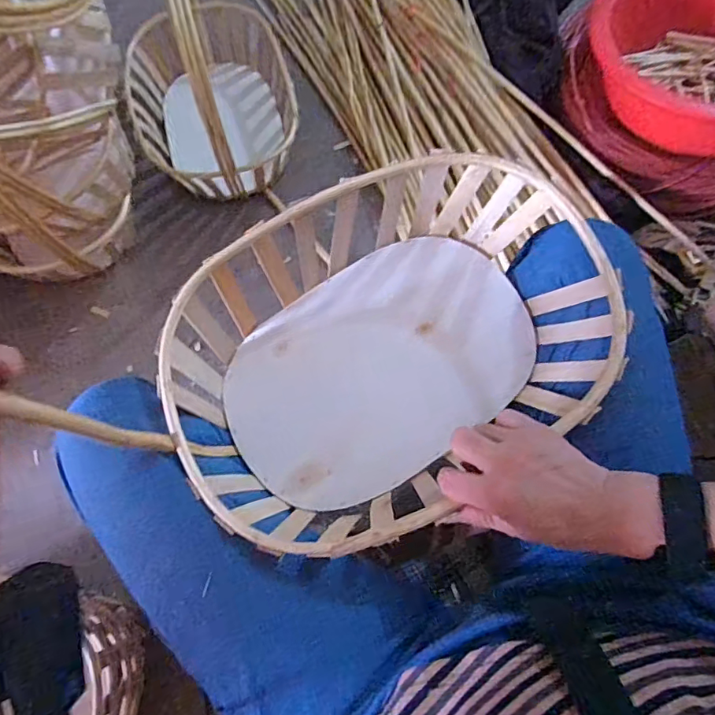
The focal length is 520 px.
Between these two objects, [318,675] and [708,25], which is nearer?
[318,675]

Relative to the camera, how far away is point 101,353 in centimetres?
94.6

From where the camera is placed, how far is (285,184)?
1061 mm

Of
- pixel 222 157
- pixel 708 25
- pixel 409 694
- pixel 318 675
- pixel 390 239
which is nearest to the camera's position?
pixel 409 694

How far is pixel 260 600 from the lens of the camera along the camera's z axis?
393 mm

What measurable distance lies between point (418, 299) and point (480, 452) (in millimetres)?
216

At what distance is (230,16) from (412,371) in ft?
3.068

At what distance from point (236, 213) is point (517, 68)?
619 millimetres

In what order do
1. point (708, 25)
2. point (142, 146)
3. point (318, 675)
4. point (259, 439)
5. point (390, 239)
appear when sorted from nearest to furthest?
point (318, 675), point (259, 439), point (390, 239), point (142, 146), point (708, 25)

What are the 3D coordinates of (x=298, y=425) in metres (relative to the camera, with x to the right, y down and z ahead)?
(-0.060, 0.071, 0.519)

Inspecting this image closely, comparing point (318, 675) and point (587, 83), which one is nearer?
point (318, 675)

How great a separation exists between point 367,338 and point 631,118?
754 millimetres

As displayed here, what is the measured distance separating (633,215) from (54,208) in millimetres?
958

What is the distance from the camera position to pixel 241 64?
111.1cm

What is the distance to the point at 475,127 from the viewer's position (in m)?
0.993

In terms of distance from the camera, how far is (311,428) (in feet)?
1.703

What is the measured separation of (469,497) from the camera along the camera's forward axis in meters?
0.374

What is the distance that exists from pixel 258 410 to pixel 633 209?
80.8 cm

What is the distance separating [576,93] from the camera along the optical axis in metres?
0.981

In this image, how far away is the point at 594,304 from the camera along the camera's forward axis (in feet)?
1.527

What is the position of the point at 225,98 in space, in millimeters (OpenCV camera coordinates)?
(-274, -530, 1095)

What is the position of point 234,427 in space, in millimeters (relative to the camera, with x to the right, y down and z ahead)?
(-125, 72, 517)

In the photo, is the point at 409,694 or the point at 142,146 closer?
the point at 409,694
